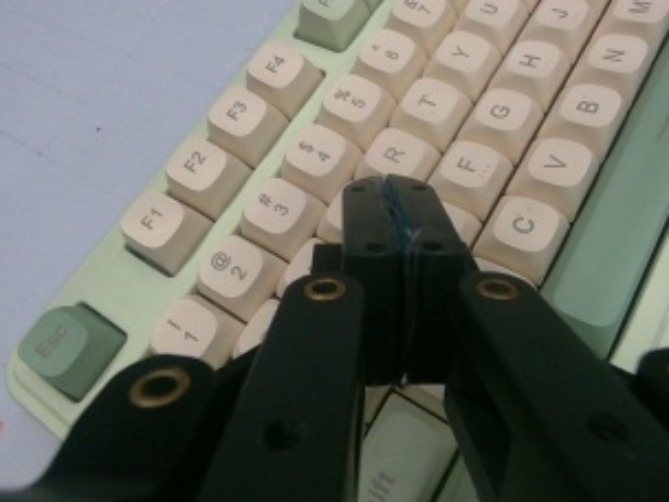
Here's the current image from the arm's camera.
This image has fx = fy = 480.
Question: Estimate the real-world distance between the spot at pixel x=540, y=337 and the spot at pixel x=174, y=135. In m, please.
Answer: Straight line: 0.170 m.

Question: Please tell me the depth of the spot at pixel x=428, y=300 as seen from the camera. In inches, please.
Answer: The spot at pixel x=428, y=300 sits about 3.3 in away.

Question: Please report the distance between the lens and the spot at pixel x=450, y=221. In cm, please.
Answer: Looks like 9.2 cm.

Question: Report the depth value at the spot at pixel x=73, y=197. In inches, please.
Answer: It's 7.7 in away.

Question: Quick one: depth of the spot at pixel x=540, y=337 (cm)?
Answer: Somewhere near 6.5 cm.

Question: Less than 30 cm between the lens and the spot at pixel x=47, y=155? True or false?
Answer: True

